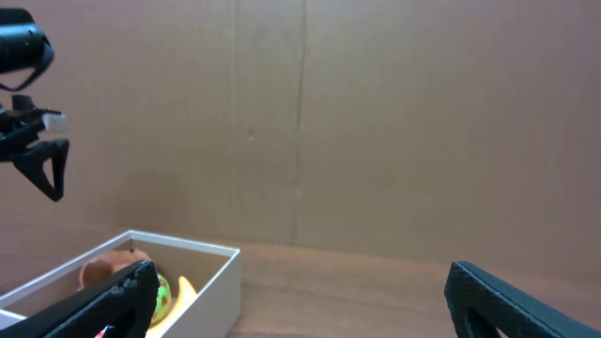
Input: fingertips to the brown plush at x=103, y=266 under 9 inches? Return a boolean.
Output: false
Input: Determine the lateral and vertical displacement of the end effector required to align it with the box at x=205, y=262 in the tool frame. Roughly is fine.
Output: 14 centimeters to the left / 23 centimeters down
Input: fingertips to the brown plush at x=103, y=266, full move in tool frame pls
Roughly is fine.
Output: 24 centimeters to the left / 19 centimeters down / 21 centimeters forward
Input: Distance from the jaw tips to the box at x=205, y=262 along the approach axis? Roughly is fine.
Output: 27 centimeters
